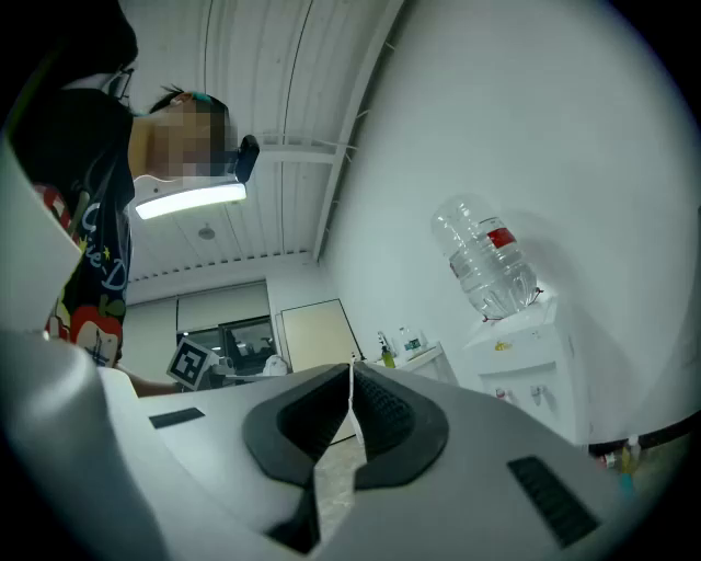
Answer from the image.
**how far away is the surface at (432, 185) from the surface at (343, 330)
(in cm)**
My estimate is 203 cm.

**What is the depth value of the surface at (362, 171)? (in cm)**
Around 151 cm.

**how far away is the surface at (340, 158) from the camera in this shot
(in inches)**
It's 63 in away.

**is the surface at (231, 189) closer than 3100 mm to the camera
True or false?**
True

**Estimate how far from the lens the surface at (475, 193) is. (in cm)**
Approximately 63 cm.

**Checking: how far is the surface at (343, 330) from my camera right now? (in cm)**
Estimated at 230 cm.

